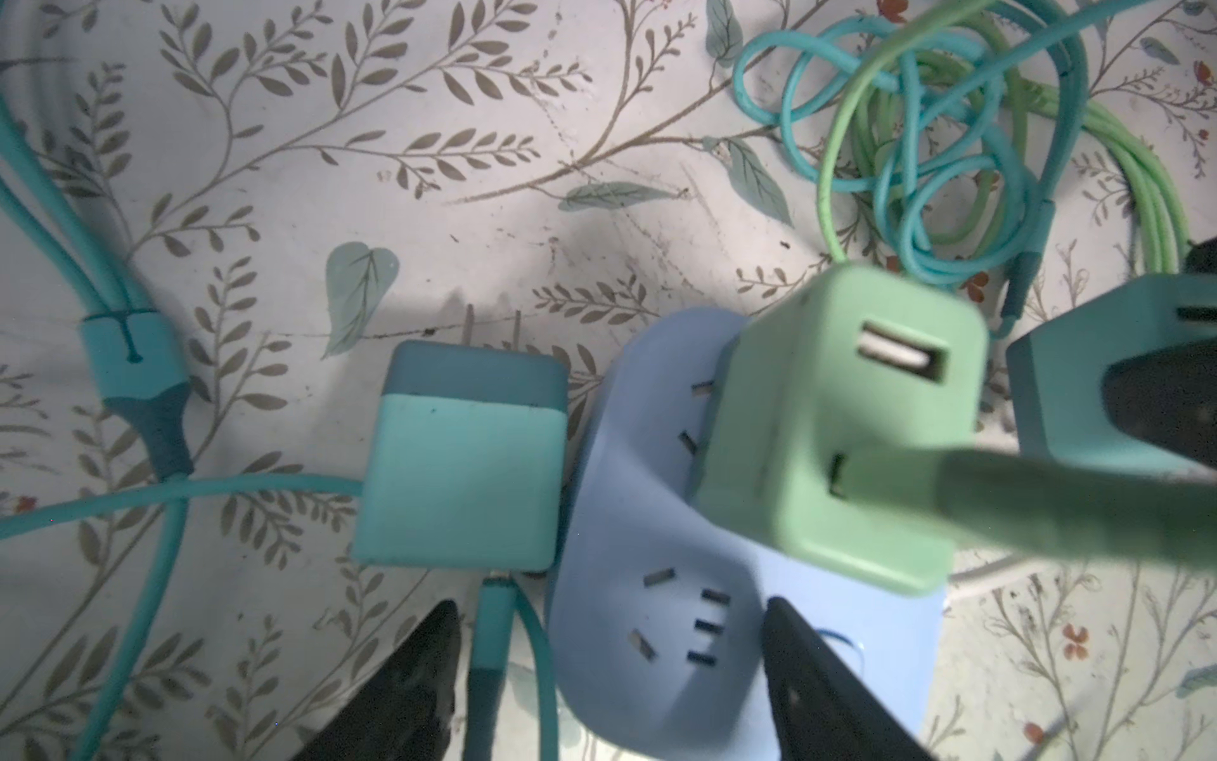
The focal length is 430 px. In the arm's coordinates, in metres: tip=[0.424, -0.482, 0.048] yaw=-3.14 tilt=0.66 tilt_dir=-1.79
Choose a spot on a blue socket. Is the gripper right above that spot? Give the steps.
Blue socket: pixel (658, 593)
Going straight down, the gripper lands at: (605, 627)
Offset right in the image ~ 0.012 m
Offset up in the image ~ 0.006 m
Image right, in the arm's axes = (cos(yaw), sin(yaw)) = (cos(-3.14), sin(-3.14)) = (-1.000, -0.002)
Image up, in the arm's axes = (-sin(yaw), cos(yaw)) = (0.002, -1.000)
Move = offset right * image right + offset up * image up = 0.012 * (-1.000, -0.002) + 0.006 * (0.002, -1.000) = (-0.012, -0.006) m
New position = tip + move = (0.424, -0.482) + (-0.012, -0.006) = (0.412, -0.488) m
Distance to move = sqrt((-0.012)**2 + (-0.006)**2) = 0.013 m
Lined up (within 0.02 m)? 0.013 < 0.02, so yes
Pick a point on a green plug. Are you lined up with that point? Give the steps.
Green plug: pixel (829, 448)
Going straight down, the gripper lands at: (605, 627)
Offset right in the image ~ 0.021 m
Offset up in the image ~ 0.035 m
Image right, in the arm's axes = (cos(yaw), sin(yaw)) = (cos(-3.14), sin(-3.14)) = (-1.000, -0.002)
Image up, in the arm's axes = (-sin(yaw), cos(yaw)) = (0.002, -1.000)
Move = offset right * image right + offset up * image up = 0.021 * (-1.000, -0.002) + 0.035 * (0.002, -1.000) = (-0.021, -0.035) m
New position = tip + move = (0.424, -0.482) + (-0.021, -0.035) = (0.403, -0.517) m
Distance to move = sqrt((-0.021)**2 + (-0.035)**2) = 0.041 m
Lined up (within 0.02 m)? 0.041 >= 0.02, so no
